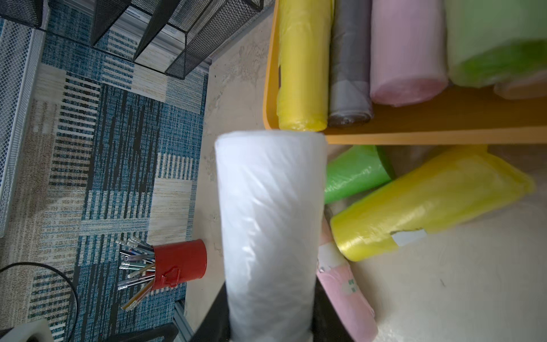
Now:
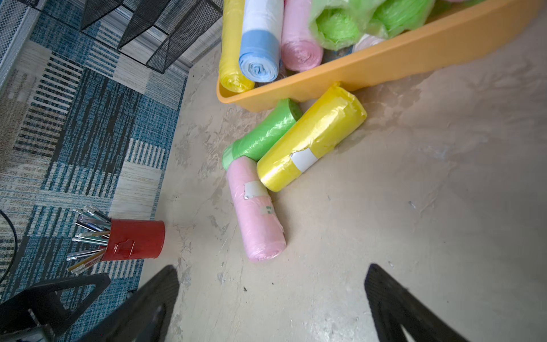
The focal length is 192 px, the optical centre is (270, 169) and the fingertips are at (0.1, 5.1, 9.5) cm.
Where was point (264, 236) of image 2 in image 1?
[355, 330]
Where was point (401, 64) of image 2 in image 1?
out of view
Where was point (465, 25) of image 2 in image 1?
out of view
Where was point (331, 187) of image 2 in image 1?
[447, 269]
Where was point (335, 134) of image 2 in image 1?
[468, 213]
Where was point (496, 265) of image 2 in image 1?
out of view
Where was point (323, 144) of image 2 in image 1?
[444, 223]
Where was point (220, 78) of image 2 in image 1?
[280, 122]
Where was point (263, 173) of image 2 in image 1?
[343, 239]
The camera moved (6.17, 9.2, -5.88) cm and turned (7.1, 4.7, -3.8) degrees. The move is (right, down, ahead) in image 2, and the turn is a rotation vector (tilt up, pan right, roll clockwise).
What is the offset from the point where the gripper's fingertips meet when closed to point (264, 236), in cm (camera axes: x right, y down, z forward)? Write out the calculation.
In image 1: (355, 330)
Lens distortion: small
Corrected for the turn = (355, 330) rotated by (-7.1, -4.7, 3.8) degrees = (333, 375)
Disparity in y = 375 - 236 = 139 px
Pixels from centre = 375 - 169 = 206 px
Depth = (focal length * move down - pixels from centre * move ahead) / disparity = (192 * 9.2 - 206 * (-5.88)) / 139 = (1766.4 - (-1211.28)) / 139 = 2977.68 / 139 = 21.4 cm
Right of the camera: about -0.7 cm
Down from the camera: about 6.9 cm
Offset = (right, down, depth) - fingertips = (-0.7, 6.9, 21.4) - (0.1, 5.1, 9.5) = (-0.8, 1.8, 11.9) cm
Would the fingertips close on that exact spot? no
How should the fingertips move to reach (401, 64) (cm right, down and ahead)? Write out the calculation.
In image 1: out of view, so can't triangulate
Estimated depth: about 16.7 cm
Right of the camera: about 11.5 cm
Down from the camera: about -8.5 cm
Offset = (right, down, depth) - fingertips = (11.5, -8.5, 16.7) - (0.1, 5.1, 9.5) = (11.4, -13.6, 7.2) cm
Would the fingertips close on that exact spot? no
